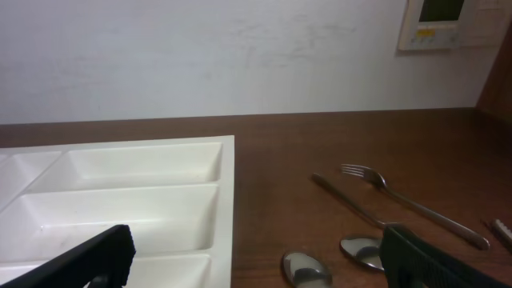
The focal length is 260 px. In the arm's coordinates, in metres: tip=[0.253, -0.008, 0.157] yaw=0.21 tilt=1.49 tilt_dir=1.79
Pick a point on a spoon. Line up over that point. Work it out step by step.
Spoon: pixel (308, 274)
Going straight down, the gripper lands: below the picture
Offset right in the picture ≈ 0.051 m
Offset up in the picture ≈ 0.099 m
Picture right, in the arm's axes = (cos(yaw), sin(yaw)) = (cos(0.21), sin(0.21)) = (0.978, 0.208)
Picture up, in the arm's axes = (-sin(yaw), cos(yaw)) = (-0.208, 0.978)
Move = offset right * picture right + offset up * picture up = 0.051 * (0.978, 0.208) + 0.099 * (-0.208, 0.978) = (0.029, 0.107) m
Target = tip + move = (0.253, -0.008) + (0.029, 0.107) = (0.282, 0.099) m
Distance to move = sqrt(0.029^2 + 0.107^2) = 0.111 m
Lined up before the move (within 0.02 m)? 0.111 >= 0.02, so no
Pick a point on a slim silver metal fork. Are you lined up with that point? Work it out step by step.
Slim silver metal fork: pixel (356, 170)
Going straight down, the gripper lands: below the picture
Offset right in the picture ≈ 0.157 m
Offset up in the picture ≈ 0.274 m
Picture right, in the arm's axes = (cos(yaw), sin(yaw)) = (cos(0.21), sin(0.21)) = (0.978, 0.208)
Picture up, in the arm's axes = (-sin(yaw), cos(yaw)) = (-0.208, 0.978)
Move = offset right * picture right + offset up * picture up = 0.157 * (0.978, 0.208) + 0.274 * (-0.208, 0.978) = (0.097, 0.301) m
Target = tip + move = (0.253, -0.008) + (0.097, 0.301) = (0.350, 0.293) m
Distance to move = sqrt(0.097^2 + 0.301^2) = 0.316 m
Lined up (within 0.02 m)? 0.316 >= 0.02, so no
